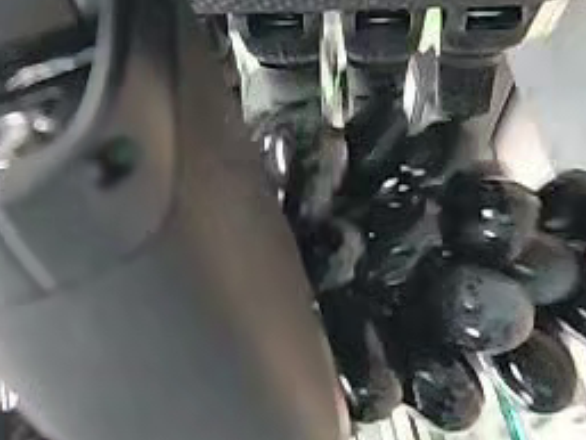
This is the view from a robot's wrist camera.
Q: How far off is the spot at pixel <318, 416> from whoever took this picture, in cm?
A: Around 8 centimetres.
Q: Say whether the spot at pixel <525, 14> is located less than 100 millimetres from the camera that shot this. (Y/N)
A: N.
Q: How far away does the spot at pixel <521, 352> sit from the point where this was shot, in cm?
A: Around 14 centimetres.
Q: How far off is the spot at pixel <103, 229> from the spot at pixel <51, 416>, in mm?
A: Around 26 millimetres.
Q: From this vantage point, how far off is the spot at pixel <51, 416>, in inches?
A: Around 3 inches.
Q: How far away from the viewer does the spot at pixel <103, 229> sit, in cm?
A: Around 6 centimetres.
